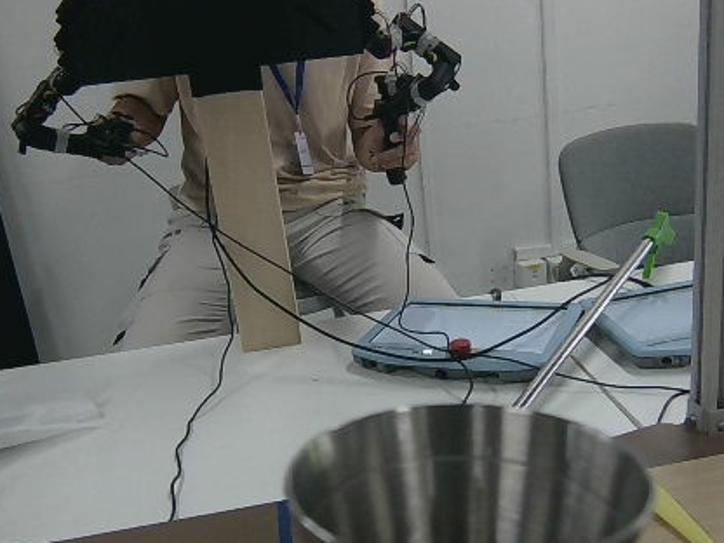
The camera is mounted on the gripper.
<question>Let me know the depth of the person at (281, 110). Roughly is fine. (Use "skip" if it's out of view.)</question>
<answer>It's about 1.6 m away.</answer>
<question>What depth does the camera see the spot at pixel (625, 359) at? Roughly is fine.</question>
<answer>I'd estimate 1.1 m.</answer>
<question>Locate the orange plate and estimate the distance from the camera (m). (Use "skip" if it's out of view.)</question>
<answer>skip</answer>
